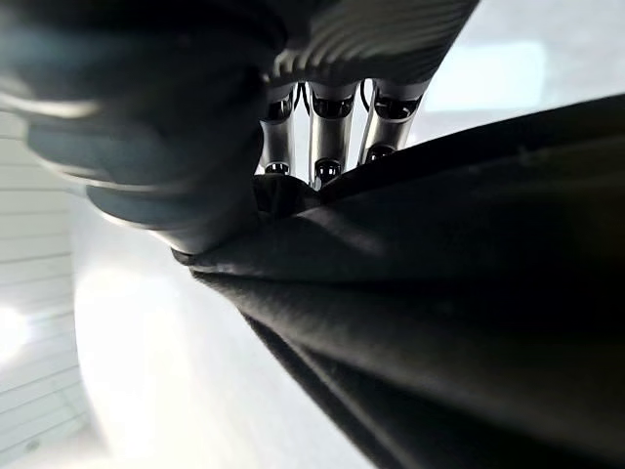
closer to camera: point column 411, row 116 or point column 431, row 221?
point column 431, row 221
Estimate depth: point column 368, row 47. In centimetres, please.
Approximately 7.8 cm.
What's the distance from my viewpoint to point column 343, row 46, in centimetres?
Looks like 7.6 cm.
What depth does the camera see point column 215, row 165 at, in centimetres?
Somewhere near 6.4 cm.
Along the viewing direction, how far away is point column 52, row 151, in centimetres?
5.5 cm, roughly.
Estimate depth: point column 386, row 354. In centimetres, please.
Estimated at 5.9 cm.
